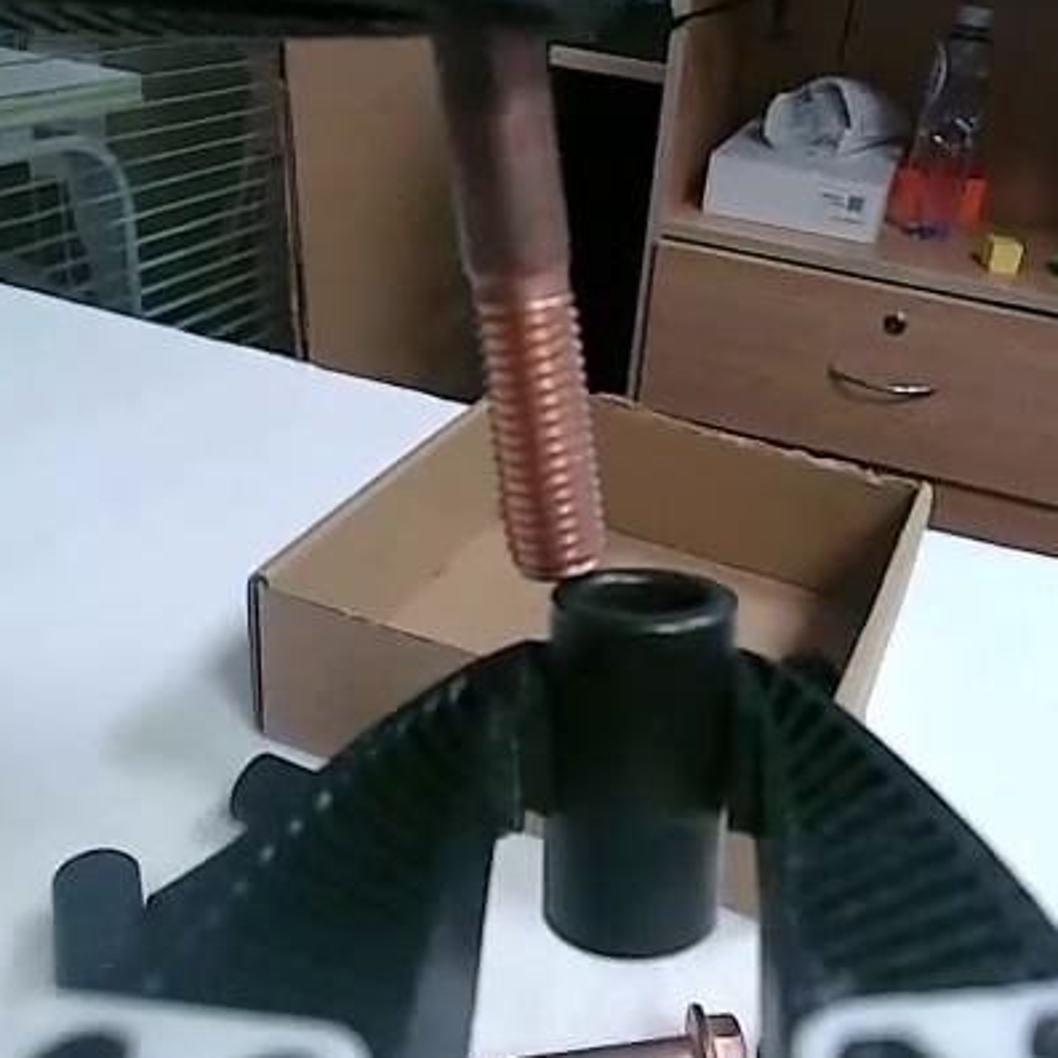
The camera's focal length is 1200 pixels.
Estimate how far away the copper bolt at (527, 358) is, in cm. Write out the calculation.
Actual size ~ 5.1 cm
Endpoints: (487, 27), (554, 580)
Size in pixels = sqrt((554 - 487)**2 + (580 - 27)**2) = 557 px
Distance = focal length * actual size / size in pixels = 1200 * 5.1 / 557 = 11.0 cm
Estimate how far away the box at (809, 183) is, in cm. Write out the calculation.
Actual size ~ 18.8 cm
Endpoints: (707, 167), (886, 195)
Size in pixels = sqrt((886 - 707)**2 + (195 - 167)**2) = 181 px
Distance = focal length * actual size / size in pixels = 1200 * 18.8 / 181 = 124.6 cm
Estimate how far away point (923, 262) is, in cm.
120.1
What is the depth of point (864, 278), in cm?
118.7
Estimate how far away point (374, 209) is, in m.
1.310
